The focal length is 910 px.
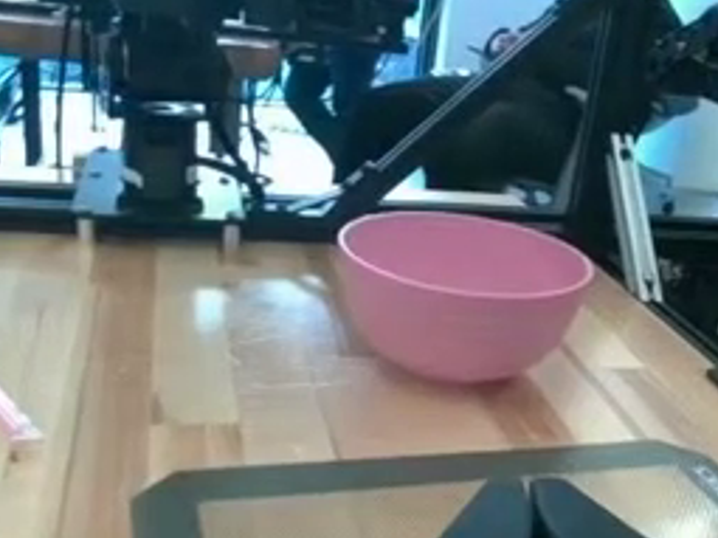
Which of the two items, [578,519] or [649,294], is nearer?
[578,519]

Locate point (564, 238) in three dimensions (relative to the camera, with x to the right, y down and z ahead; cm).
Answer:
(18.8, -2.8, 82.6)

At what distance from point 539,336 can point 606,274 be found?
0.299m

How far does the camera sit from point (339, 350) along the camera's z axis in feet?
1.919

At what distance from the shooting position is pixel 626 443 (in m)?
0.495

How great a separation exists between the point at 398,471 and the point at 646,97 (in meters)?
0.468

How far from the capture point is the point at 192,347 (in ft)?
1.856

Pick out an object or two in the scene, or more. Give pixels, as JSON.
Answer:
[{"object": "bowl", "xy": [463, 294]}]

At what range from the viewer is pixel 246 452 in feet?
1.500

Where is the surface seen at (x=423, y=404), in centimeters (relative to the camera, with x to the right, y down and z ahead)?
(3.8, 7.8, 52.1)

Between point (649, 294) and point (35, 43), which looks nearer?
point (649, 294)

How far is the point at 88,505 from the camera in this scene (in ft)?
1.321

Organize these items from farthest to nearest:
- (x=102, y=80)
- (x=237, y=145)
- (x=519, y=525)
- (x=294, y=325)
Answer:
1. (x=237, y=145)
2. (x=102, y=80)
3. (x=294, y=325)
4. (x=519, y=525)

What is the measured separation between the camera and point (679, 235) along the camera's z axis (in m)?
0.844

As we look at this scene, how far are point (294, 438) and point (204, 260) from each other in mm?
277

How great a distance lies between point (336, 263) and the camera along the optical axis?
29.21 inches

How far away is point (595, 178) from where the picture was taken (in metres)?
0.804

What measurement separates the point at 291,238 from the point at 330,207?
4.2cm
